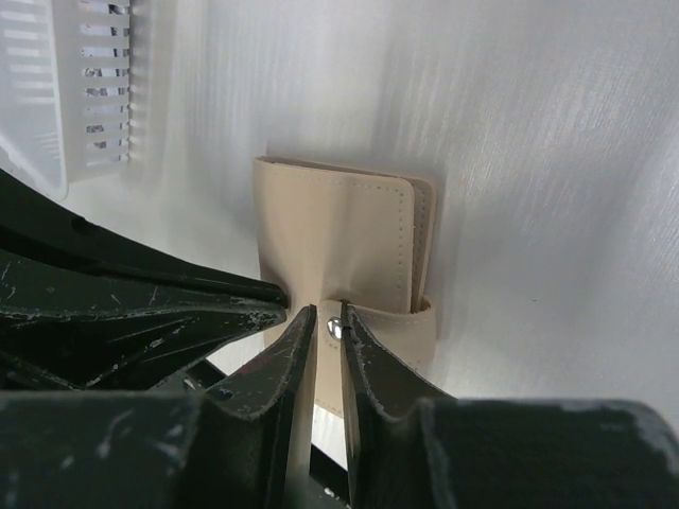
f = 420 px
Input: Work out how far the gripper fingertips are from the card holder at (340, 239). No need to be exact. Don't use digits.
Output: Three centimetres.
